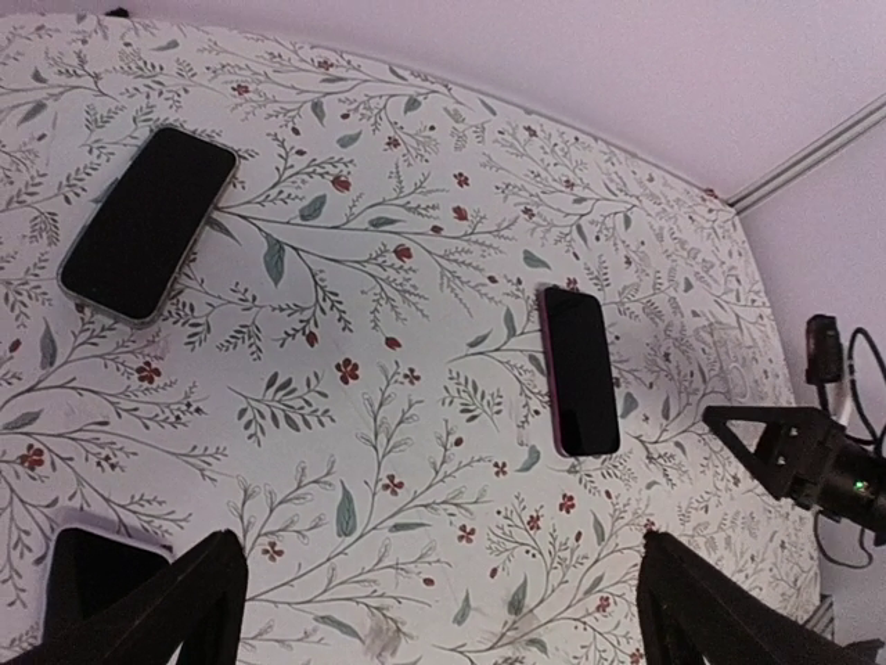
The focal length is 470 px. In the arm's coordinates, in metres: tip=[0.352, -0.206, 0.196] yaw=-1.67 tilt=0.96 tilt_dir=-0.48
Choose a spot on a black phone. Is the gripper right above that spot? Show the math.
Black phone: pixel (97, 568)
Spot straight below the gripper: (291, 534)
Offset right in the picture ≈ -0.109 m
Offset up in the picture ≈ -0.032 m
Picture right, in the arm's axes = (cos(yaw), sin(yaw)) = (cos(-1.67), sin(-1.67)) = (-0.099, -0.995)
Picture up, in the arm's axes = (-sin(yaw), cos(yaw)) = (0.995, -0.099)
Move = offset right · picture right + offset up · picture up = -0.109 · (-0.099, -0.995) + (-0.032) · (0.995, -0.099) = (-0.021, 0.112) m
New position = tip + move = (0.352, -0.206) + (-0.021, 0.112) = (0.331, -0.094) m
Distance to move = √((-0.021)² + 0.112²) = 0.114 m
Lined up (within 0.02 m)? 0.114 ≥ 0.02, so no
